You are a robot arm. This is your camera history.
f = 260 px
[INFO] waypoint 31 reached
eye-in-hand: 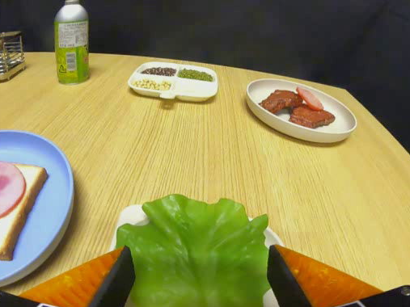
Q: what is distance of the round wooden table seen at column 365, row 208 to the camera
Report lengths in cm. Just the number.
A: 26.9
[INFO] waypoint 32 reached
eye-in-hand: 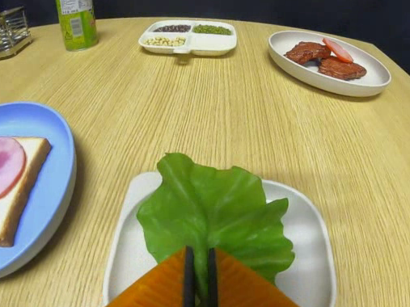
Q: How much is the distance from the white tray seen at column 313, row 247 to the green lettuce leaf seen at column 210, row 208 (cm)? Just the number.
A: 7.6
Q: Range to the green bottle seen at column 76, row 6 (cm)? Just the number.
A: 33.0
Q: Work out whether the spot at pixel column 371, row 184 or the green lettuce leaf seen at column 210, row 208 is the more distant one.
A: spot at pixel column 371, row 184
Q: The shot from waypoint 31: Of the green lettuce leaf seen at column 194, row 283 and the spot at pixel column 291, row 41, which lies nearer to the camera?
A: green lettuce leaf seen at column 194, row 283
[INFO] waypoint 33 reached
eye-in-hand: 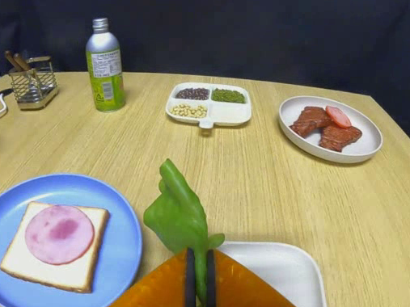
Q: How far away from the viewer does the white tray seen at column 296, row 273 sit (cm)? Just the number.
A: 23.1
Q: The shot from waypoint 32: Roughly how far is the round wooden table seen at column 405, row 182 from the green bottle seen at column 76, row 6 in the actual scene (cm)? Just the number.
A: 53.0
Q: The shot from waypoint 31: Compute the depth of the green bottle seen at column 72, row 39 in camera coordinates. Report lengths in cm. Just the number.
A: 37.8
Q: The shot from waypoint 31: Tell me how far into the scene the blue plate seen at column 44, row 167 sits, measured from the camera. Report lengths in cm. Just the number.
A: 23.5
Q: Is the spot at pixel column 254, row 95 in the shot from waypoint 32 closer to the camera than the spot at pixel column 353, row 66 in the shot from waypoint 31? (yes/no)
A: yes
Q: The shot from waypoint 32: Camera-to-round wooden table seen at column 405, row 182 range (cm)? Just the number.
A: 21.0
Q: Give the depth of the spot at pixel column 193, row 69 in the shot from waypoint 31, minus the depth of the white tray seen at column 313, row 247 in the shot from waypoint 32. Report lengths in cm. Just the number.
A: 38.4
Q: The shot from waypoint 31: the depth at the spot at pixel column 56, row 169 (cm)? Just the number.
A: 23.1
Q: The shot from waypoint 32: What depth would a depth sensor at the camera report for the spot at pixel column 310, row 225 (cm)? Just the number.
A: 16.7
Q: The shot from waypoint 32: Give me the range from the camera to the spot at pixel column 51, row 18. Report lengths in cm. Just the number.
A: 65.3
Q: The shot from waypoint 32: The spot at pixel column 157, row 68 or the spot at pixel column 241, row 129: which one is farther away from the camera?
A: spot at pixel column 157, row 68
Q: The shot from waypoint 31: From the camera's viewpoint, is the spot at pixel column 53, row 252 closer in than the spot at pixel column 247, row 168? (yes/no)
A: yes
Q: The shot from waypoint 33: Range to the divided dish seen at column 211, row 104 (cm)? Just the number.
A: 49.3
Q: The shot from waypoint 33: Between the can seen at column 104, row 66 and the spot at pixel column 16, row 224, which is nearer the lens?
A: spot at pixel column 16, row 224
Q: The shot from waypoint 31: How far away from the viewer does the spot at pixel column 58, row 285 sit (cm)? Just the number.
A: 9.3
